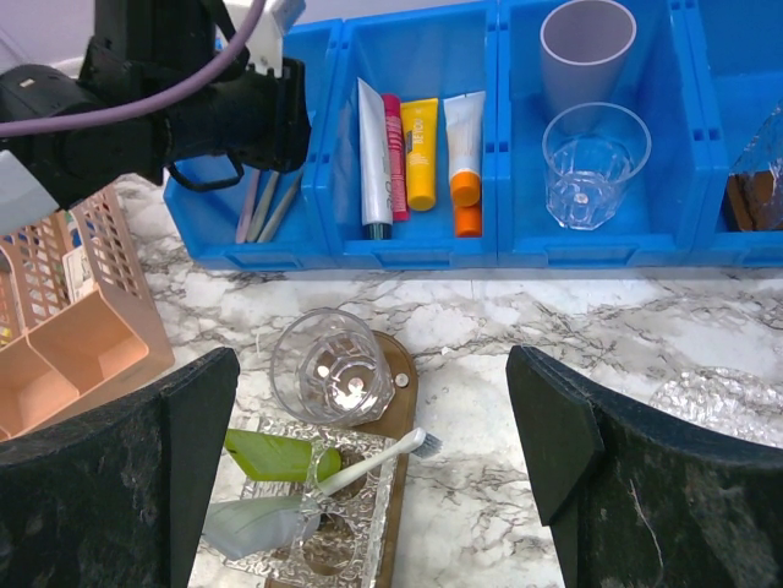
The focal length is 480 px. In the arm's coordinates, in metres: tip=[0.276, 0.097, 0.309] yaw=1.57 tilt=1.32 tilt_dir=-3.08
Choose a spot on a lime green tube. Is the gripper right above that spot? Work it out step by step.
Lime green tube: pixel (270, 458)
Where the gripper would land: (461, 456)
Error right in the image ≈ -0.104 m
Error up in the image ≈ -0.013 m
Image right, in the arm's axes = (cos(yaw), sin(yaw)) = (cos(1.57), sin(1.57)) = (0.001, 1.000)
Image up, in the arm's axes = (-sin(yaw), cos(yaw)) = (-1.000, 0.001)
Move = error right * image right + error up * image up = -0.104 * (0.001, 1.000) + (-0.013) * (-1.000, 0.001) = (0.013, -0.104) m
Target = tip + move = (0.276, 0.097) + (0.013, -0.104) = (0.289, -0.007) m
Distance to move = sqrt(0.013^2 + (-0.104)^2) = 0.105 m
Lined up (within 0.02 m)? 0.105 >= 0.02, so no
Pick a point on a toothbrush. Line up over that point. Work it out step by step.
Toothbrush: pixel (420, 444)
Where the gripper would land: (461, 456)
Error right in the image ≈ -0.007 m
Error up in the image ≈ -0.011 m, ignoring height (the point only appears above the landing spot because of the viewpoint)
Image right, in the arm's axes = (cos(yaw), sin(yaw)) = (cos(1.57), sin(1.57)) = (0.001, 1.000)
Image up, in the arm's axes = (-sin(yaw), cos(yaw)) = (-1.000, 0.001)
Move = error right * image right + error up * image up = -0.007 * (0.001, 1.000) + (-0.011) * (-1.000, 0.001) = (0.011, -0.007) m
Target = tip + move = (0.276, 0.097) + (0.011, -0.007) = (0.287, 0.090) m
Distance to move = sqrt(0.011^2 + (-0.007)^2) = 0.013 m
Lined up before moving (within 0.02 m)? 0.013 < 0.02, so yes
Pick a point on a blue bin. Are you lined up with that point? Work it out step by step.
Blue bin: pixel (669, 178)
Where the gripper would land: (461, 456)
Error right in the image ≈ 0.193 m
Error up in the image ≈ 0.203 m
Image right, in the arm's axes = (cos(yaw), sin(yaw)) = (cos(1.57), sin(1.57)) = (0.001, 1.000)
Image up, in the arm's axes = (-sin(yaw), cos(yaw)) = (-1.000, 0.001)
Move = error right * image right + error up * image up = 0.193 * (0.001, 1.000) + 0.203 * (-1.000, 0.001) = (-0.203, 0.193) m
Target = tip + move = (0.276, 0.097) + (-0.203, 0.193) = (0.073, 0.290) m
Distance to move = sqrt((-0.203)^2 + 0.193^2) = 0.280 m
Lined up (within 0.02 m)? 0.280 >= 0.02, so no
